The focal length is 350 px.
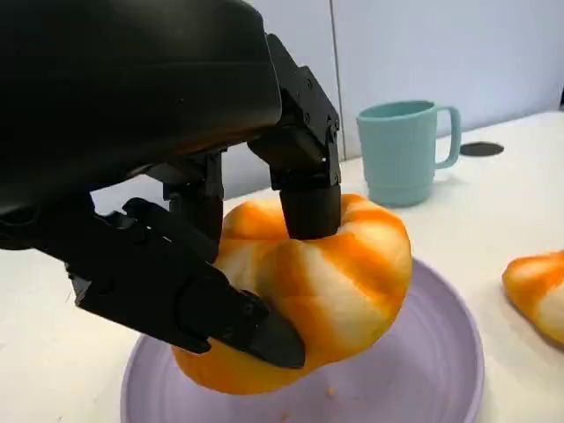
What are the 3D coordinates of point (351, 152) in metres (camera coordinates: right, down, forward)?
(0.092, -0.087, 0.495)

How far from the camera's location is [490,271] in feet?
0.834

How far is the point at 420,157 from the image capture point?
32.6cm

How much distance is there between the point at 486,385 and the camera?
18.3 centimetres

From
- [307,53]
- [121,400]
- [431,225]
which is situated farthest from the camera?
[307,53]

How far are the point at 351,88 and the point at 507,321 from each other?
330 millimetres

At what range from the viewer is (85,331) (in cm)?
27.4

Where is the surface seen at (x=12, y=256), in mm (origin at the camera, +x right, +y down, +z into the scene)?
(-330, 52, 414)

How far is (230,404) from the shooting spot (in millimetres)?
192

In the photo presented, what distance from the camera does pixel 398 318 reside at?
22.3 cm

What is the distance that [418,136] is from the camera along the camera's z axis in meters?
0.314

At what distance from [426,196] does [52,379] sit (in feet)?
1.172

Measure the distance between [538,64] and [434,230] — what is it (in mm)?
377

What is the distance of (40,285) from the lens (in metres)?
0.346

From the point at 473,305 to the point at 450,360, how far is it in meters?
0.062

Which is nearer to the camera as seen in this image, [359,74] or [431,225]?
[431,225]

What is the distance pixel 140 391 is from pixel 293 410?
0.084 meters

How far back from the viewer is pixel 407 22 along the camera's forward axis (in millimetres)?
422

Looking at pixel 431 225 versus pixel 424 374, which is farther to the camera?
pixel 431 225

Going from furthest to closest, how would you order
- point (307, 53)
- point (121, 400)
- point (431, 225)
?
1. point (307, 53)
2. point (431, 225)
3. point (121, 400)

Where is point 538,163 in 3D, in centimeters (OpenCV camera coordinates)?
(28.7, -5.7, 39.2)

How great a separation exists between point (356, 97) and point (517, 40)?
9.54 inches

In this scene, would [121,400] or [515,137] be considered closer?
[121,400]
